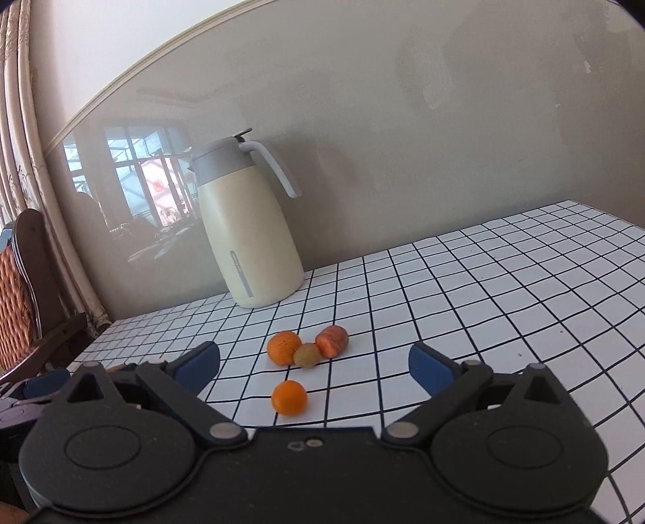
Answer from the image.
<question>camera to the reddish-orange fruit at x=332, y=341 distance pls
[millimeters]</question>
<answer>Roughly 293 mm.</answer>
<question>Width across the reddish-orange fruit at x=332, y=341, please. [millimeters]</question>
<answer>Roughly 33 mm.</answer>
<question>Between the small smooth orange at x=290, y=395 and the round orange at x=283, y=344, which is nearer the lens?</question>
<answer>The small smooth orange.</answer>
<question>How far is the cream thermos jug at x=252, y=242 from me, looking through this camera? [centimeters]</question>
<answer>Roughly 43.8 cm.</answer>
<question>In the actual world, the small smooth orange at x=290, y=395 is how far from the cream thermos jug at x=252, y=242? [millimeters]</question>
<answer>Roughly 261 mm.</answer>
